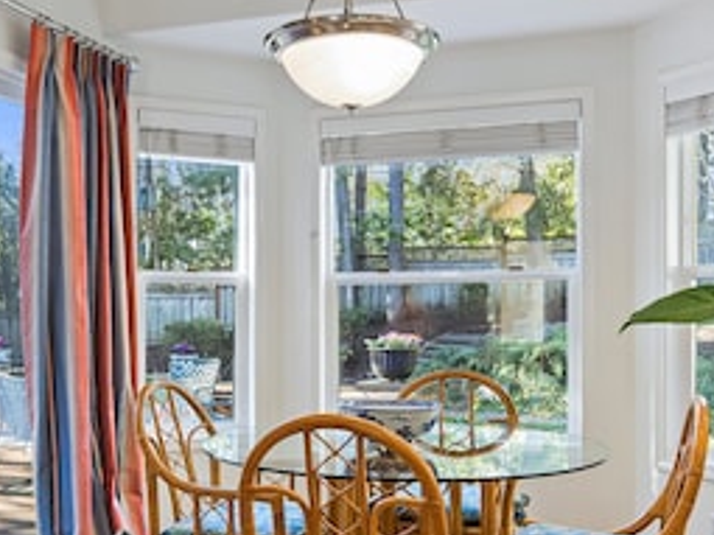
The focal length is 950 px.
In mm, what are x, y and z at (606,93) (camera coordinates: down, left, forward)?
(-713, -1047, 4202)

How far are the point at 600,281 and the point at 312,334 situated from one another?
132cm

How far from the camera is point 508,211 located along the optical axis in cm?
434

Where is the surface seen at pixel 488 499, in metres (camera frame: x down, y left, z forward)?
(0.65, -0.36, 2.59)

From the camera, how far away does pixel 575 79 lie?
167 inches

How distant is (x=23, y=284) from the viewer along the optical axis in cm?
352

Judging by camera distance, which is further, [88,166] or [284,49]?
[88,166]

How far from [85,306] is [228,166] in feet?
3.89

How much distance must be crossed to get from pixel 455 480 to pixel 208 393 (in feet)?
7.38

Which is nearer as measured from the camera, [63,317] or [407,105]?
[63,317]

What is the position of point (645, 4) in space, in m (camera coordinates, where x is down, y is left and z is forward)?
(-0.99, -1.10, 3.86)

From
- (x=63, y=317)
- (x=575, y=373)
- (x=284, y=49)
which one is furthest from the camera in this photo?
(x=575, y=373)

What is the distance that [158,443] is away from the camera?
3049 mm

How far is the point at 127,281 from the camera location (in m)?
3.92

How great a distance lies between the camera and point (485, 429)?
11.9 feet

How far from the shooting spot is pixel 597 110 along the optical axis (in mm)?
4207

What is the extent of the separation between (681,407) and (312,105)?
83.9 inches

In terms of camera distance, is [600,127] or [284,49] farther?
[600,127]

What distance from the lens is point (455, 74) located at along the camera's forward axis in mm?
4376

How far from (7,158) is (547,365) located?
7.89ft

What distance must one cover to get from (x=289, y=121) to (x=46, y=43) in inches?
50.8

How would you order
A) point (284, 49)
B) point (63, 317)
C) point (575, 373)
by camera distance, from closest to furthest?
point (284, 49), point (63, 317), point (575, 373)

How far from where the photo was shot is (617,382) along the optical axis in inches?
162
